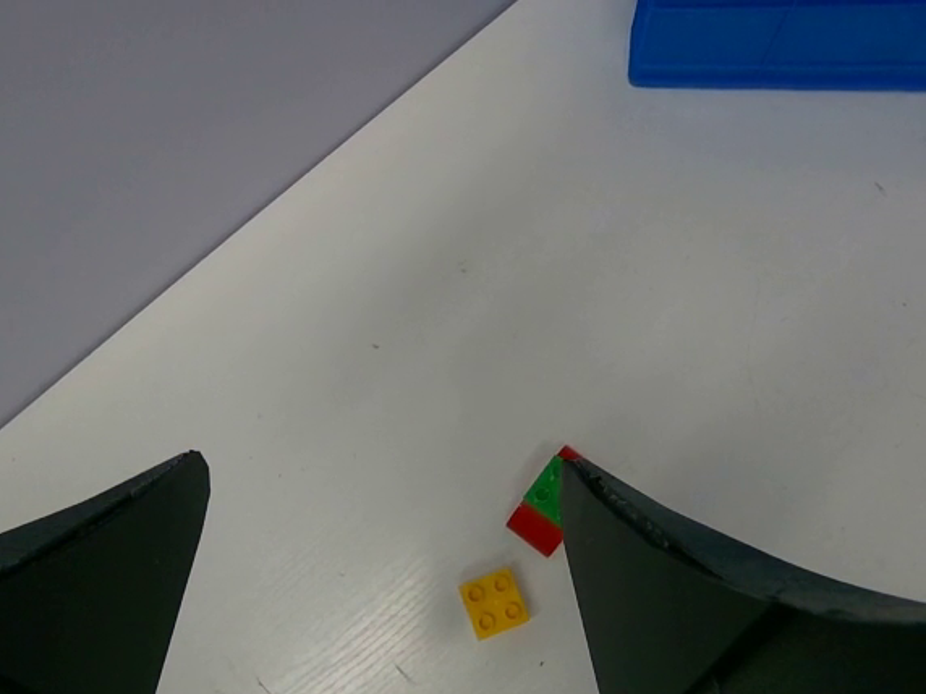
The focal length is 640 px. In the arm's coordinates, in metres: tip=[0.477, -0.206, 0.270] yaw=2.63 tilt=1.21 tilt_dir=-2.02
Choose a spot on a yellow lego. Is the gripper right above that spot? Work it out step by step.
Yellow lego: at (492, 599)
Where the gripper would land: (465, 553)
Error right in the image: about 0.016 m
Error up in the image: about -0.027 m
Image right, in the arm's axes = (cos(yaw), sin(yaw)) = (cos(2.63), sin(2.63)) = (-0.872, 0.490)
Image up, in the arm's axes = (-sin(yaw), cos(yaw)) = (-0.490, -0.872)
Move = error right * image right + error up * image up = 0.016 * (-0.872, 0.490) + (-0.027) * (-0.490, -0.872) = (-0.001, 0.031) m
Target = tip + move = (0.477, -0.206) + (-0.001, 0.031) = (0.476, -0.175) m
Distance to move = sqrt((-0.001)^2 + 0.031^2) = 0.031 m
Lined up (within 0.02 m)? 0.031 >= 0.02, so no
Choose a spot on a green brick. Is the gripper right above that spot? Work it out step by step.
Green brick: at (543, 497)
Where the gripper would land: (465, 553)
Error right in the image: about 0.047 m
Error up in the image: about 0.027 m
Image right, in the arm's axes = (cos(yaw), sin(yaw)) = (cos(2.63), sin(2.63)) = (-0.872, 0.490)
Image up, in the arm's axes = (-sin(yaw), cos(yaw)) = (-0.490, -0.872)
Move = error right * image right + error up * image up = 0.047 * (-0.872, 0.490) + 0.027 * (-0.490, -0.872) = (-0.054, -0.001) m
Target = tip + move = (0.477, -0.206) + (-0.054, -0.001) = (0.423, -0.207) m
Distance to move = sqrt((-0.054)^2 + (-0.001)^2) = 0.054 m
Lined up (within 0.02 m)? 0.054 >= 0.02, so no
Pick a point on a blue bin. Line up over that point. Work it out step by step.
Blue bin: at (719, 44)
Where the gripper would land: (465, 553)
Error right in the image: about 0.180 m
Error up in the image: about 0.325 m
Image right, in the arm's axes = (cos(yaw), sin(yaw)) = (cos(2.63), sin(2.63)) = (-0.872, 0.490)
Image up, in the arm's axes = (-sin(yaw), cos(yaw)) = (-0.490, -0.872)
Move = error right * image right + error up * image up = 0.180 * (-0.872, 0.490) + 0.325 * (-0.490, -0.872) = (-0.316, -0.195) m
Target = tip + move = (0.477, -0.206) + (-0.316, -0.195) = (0.161, -0.401) m
Distance to move = sqrt((-0.316)^2 + (-0.195)^2) = 0.371 m
Lined up before the move (within 0.02 m)? 0.371 >= 0.02, so no
